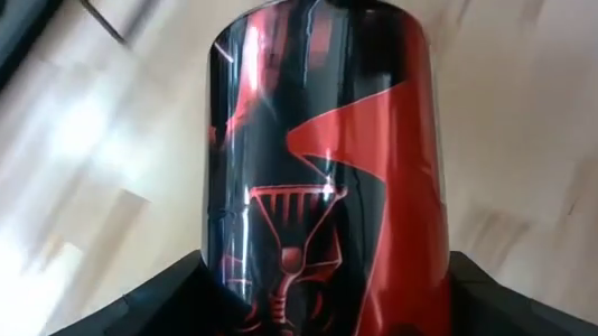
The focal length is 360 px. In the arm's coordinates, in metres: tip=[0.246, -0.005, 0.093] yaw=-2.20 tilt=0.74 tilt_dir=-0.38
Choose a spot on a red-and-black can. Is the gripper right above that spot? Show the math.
Red-and-black can: pixel (324, 147)
Where the gripper would land: (315, 268)
Gap right in the picture ≈ 0.009 m
Gap up in the picture ≈ 0.016 m
Picture right, in the arm's axes = (cos(yaw), sin(yaw)) = (cos(-2.20), sin(-2.20)) = (-0.589, -0.808)
Picture up, in the arm's axes = (-sin(yaw), cos(yaw)) = (0.808, -0.589)
Move = gap right * picture right + gap up * picture up = 0.009 * (-0.589, -0.808) + 0.016 * (0.808, -0.589) = (0.008, -0.017) m
New position = tip + move = (0.246, -0.005) + (0.008, -0.017) = (0.254, -0.022) m
Length of the move = sqrt(0.008^2 + (-0.017)^2) = 0.019 m
Lined up (within 0.02 m)? 0.019 < 0.02, so yes
